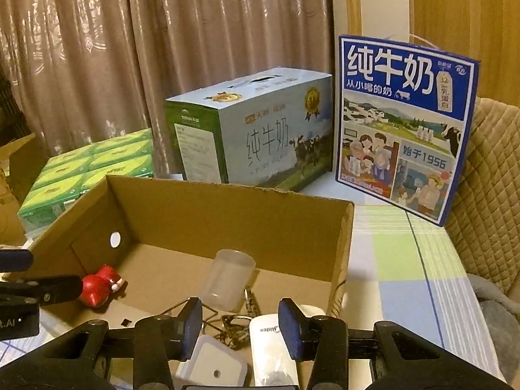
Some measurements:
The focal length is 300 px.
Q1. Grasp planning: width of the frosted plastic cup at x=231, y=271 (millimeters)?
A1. About 50 mm, judging by the image.

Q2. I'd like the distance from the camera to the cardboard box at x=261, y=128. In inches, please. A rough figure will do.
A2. Roughly 16 in.

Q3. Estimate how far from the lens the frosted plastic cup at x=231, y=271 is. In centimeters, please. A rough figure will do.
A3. The frosted plastic cup at x=231, y=271 sits about 37 cm away.

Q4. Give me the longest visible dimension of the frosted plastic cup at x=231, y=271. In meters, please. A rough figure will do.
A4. 0.08 m end to end.

